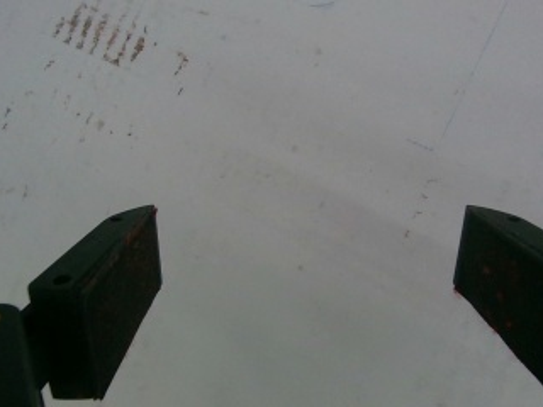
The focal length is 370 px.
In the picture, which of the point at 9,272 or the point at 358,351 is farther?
the point at 9,272

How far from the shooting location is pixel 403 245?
206 mm

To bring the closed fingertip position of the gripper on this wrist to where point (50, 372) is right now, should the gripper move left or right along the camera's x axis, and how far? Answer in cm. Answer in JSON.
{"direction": "left", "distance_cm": 5.0}

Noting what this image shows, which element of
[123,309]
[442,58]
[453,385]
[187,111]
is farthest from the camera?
[187,111]

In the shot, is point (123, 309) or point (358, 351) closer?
point (123, 309)

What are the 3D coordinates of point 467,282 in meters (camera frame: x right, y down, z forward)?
(0.050, 0.020, 0.094)

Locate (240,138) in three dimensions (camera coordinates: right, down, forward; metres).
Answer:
(-0.020, -0.041, 0.234)

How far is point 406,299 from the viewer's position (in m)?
0.202

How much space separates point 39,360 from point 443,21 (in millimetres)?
248

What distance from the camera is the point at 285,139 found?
8.97 inches

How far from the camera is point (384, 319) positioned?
20.3cm

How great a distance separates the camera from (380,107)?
0.714 feet

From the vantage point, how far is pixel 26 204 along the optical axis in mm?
262

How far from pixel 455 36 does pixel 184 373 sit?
10.15 inches

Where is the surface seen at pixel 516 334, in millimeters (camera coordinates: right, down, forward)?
(52, 28, 78)

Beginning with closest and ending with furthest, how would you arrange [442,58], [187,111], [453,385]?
[453,385]
[442,58]
[187,111]

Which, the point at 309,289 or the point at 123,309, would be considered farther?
the point at 309,289

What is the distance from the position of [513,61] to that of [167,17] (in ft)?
0.724

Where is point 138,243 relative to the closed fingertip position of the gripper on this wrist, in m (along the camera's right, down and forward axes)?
(-0.041, 0.003, -0.025)

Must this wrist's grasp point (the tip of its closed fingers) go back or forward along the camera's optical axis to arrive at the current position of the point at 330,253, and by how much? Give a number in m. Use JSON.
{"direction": "forward", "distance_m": 0.101}

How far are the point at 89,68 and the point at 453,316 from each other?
287 millimetres

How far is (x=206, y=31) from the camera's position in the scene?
0.249m

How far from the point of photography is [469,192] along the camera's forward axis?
0.662 ft

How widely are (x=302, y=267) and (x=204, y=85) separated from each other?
134 millimetres

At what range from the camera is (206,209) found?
0.233 m

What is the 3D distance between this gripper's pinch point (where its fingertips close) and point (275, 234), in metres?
0.111

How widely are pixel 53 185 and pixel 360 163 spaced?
8.30 inches
